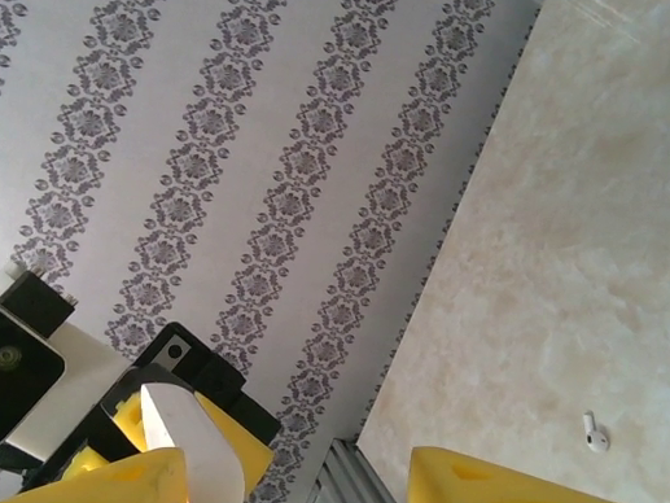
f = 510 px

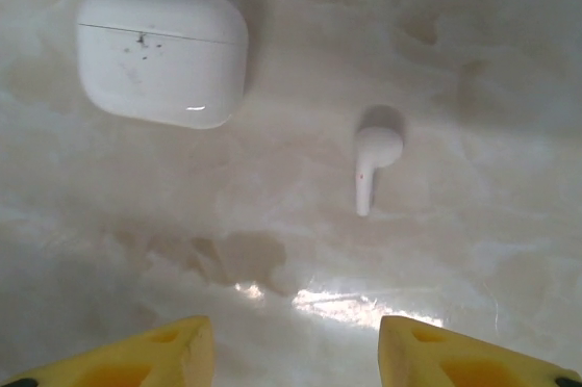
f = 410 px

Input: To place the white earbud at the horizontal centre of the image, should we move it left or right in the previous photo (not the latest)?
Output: left
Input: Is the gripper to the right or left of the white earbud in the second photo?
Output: left
